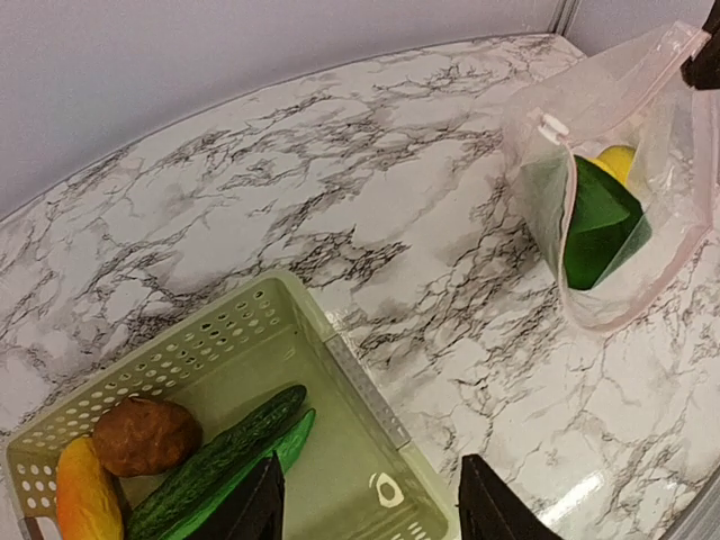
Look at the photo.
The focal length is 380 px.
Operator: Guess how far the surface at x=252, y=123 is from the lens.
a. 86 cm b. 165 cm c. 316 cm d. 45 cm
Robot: d
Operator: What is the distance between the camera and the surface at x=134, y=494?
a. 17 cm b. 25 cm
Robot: b
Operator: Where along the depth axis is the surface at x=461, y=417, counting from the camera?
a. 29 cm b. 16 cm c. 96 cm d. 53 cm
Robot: a
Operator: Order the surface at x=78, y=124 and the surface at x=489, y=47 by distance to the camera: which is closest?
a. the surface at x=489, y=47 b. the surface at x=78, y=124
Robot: b
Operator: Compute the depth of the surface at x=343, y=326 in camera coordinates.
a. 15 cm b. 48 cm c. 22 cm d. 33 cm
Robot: d
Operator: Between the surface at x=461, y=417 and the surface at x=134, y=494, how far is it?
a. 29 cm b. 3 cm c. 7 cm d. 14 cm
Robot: a
